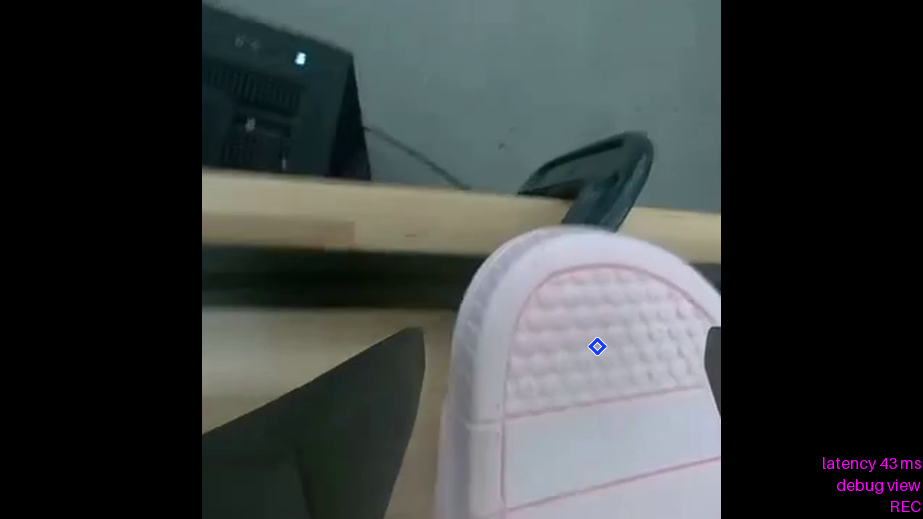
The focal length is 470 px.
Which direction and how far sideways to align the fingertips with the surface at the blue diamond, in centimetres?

0.7 cm right

